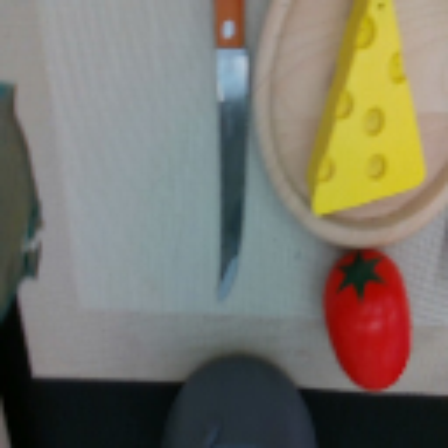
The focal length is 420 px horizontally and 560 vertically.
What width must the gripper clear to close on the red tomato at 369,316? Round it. about 0.05 metres
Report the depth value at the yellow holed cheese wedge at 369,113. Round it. about 0.22 metres
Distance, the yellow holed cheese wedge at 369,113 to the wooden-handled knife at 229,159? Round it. about 0.08 metres
